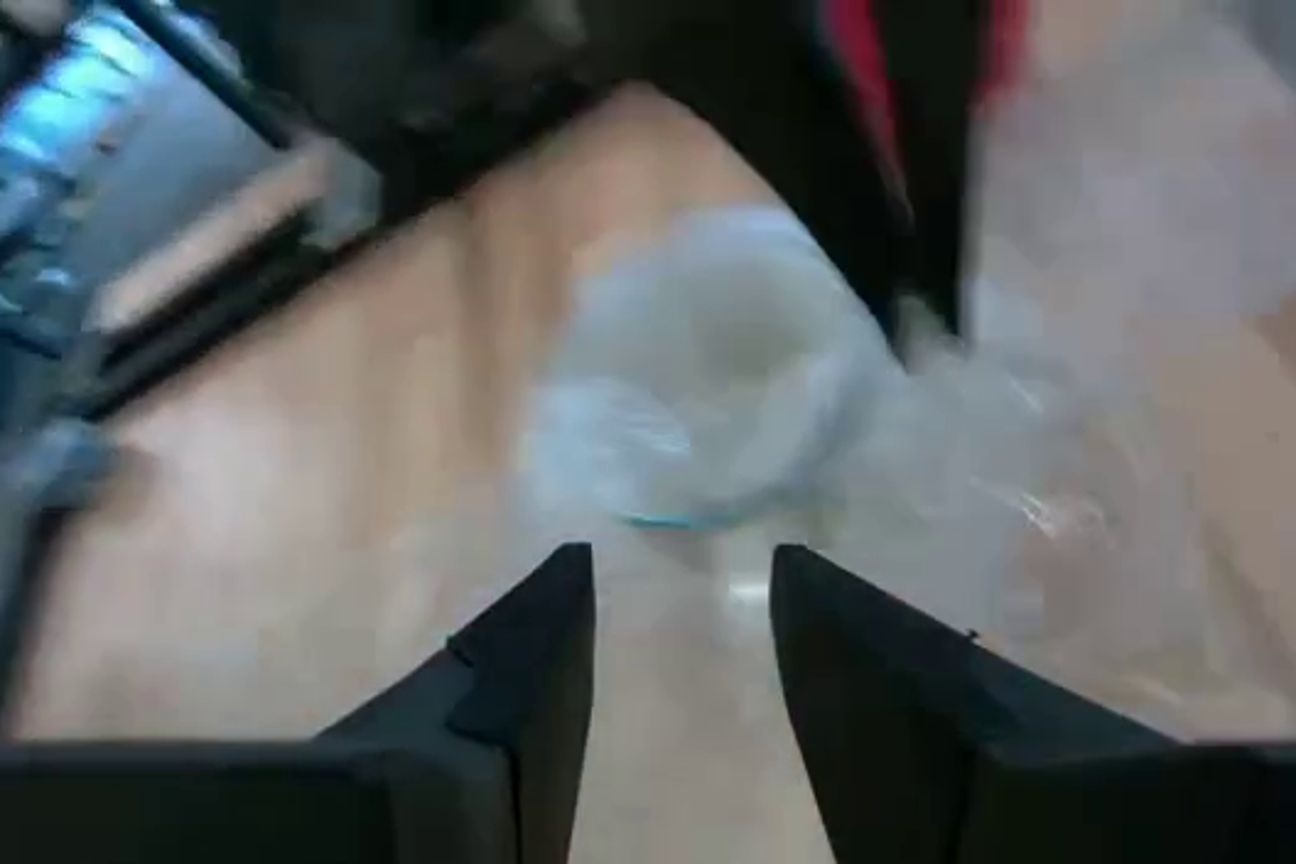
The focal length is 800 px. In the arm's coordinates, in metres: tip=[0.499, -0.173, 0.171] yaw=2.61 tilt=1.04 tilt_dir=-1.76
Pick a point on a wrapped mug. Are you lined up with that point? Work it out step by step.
Wrapped mug: at (698, 403)
Where the gripper would land, going straight down: (944, 793)
Offset right in the picture ≈ -0.063 m
Offset up in the picture ≈ 0.158 m
Picture right, in the arm's axes = (cos(yaw), sin(yaw)) = (cos(2.61), sin(2.61)) = (-0.862, 0.507)
Picture up, in the arm's axes = (-sin(yaw), cos(yaw)) = (-0.507, -0.862)
Move = offset right × picture right + offset up × picture up = -0.063 × (-0.862, 0.507) + 0.158 × (-0.507, -0.862) = (-0.026, -0.168) m
New position = tip + move = (0.499, -0.173) + (-0.026, -0.168) = (0.473, -0.341) m
Length of the move = √((-0.026)² + (-0.168)²) = 0.170 m
Lined up (within 0.02 m)? 0.170 ≥ 0.02, so no
